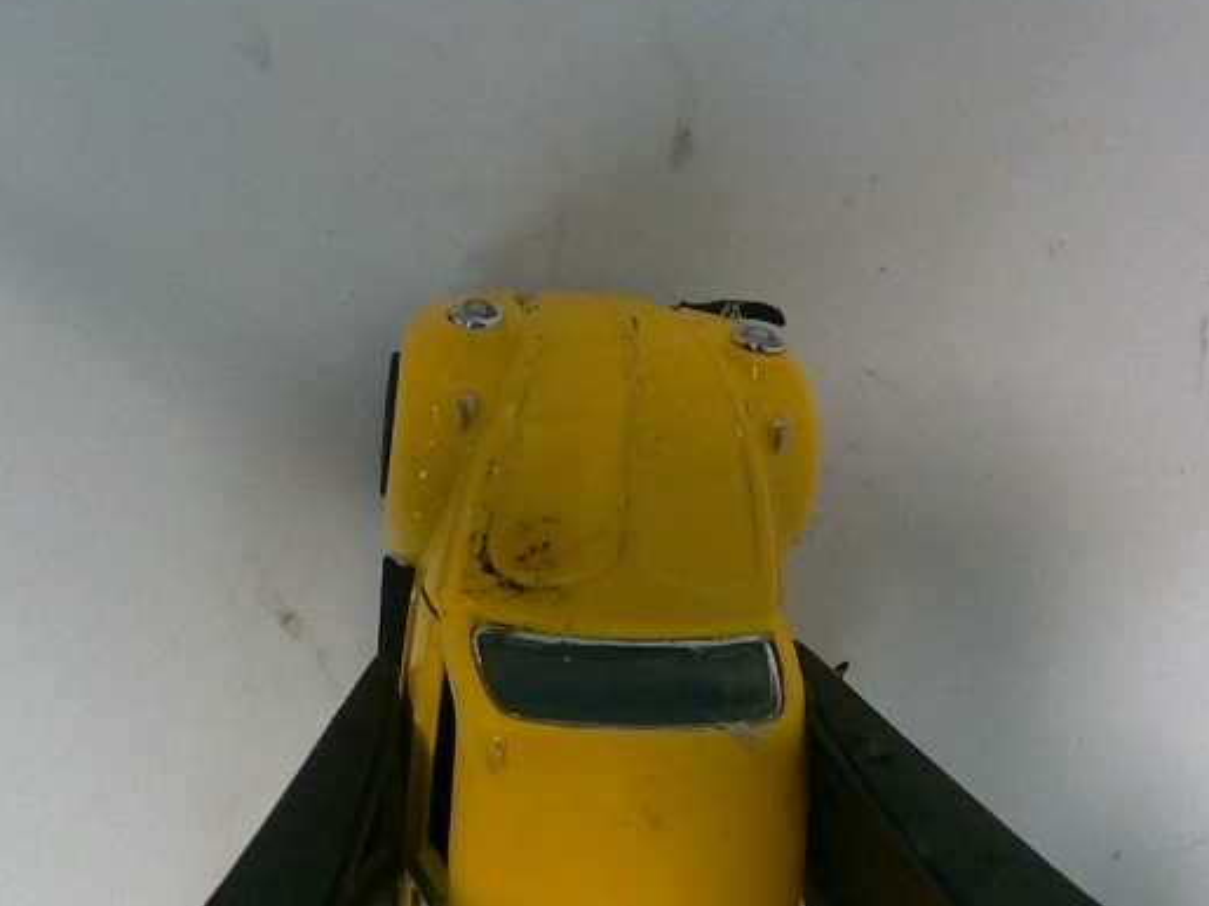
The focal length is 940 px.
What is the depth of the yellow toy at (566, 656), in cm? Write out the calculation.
True span ≈ 3.5 cm
Edges: (404, 656), (794, 656)
Span in the image = 794 - 404 = 390 px
Depth = focal length * true span / span in the image = 940 * 3.5 / 390 = 8.4 cm
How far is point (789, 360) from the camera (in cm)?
9.2
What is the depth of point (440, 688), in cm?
8.1
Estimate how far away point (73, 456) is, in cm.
10.6
